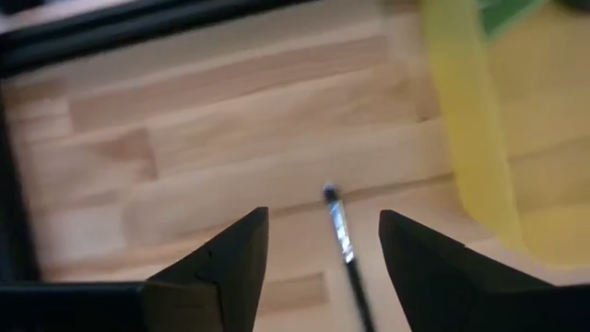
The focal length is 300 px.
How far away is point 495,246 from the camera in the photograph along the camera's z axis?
0.200m

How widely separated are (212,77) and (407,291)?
0.179 m

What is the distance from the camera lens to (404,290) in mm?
87

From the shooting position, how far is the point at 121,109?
208 mm

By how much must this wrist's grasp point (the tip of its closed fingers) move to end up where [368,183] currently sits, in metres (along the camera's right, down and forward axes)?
(0.038, -0.009, 0.093)

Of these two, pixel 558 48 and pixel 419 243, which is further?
pixel 558 48

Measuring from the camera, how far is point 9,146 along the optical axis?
0.211 m

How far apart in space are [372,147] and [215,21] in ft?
0.449

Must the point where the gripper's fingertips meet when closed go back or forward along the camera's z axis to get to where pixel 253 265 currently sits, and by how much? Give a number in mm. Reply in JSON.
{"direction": "back", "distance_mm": 25}

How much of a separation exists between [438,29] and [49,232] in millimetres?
295

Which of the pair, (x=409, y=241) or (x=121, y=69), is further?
(x=121, y=69)

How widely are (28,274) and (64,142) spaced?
0.315 feet

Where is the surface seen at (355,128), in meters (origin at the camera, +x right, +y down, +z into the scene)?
(0.039, -0.027, 0.202)

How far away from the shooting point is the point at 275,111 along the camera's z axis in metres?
0.204

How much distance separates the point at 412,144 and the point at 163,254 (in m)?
0.189

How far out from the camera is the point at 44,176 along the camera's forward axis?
21.2 centimetres

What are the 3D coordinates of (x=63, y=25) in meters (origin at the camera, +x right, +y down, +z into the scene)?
(-0.155, -0.095, 0.195)

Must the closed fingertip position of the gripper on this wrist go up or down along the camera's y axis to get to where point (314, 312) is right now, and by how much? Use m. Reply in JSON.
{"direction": "down", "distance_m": 0.080}

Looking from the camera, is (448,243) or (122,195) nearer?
(448,243)

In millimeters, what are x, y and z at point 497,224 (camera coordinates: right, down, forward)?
(107, 30, 158)

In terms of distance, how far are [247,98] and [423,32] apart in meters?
0.126

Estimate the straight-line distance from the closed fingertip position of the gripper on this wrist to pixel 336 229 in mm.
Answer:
98

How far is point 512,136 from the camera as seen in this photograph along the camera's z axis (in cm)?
19.8

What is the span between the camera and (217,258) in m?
0.069

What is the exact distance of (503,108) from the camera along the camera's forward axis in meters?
0.198
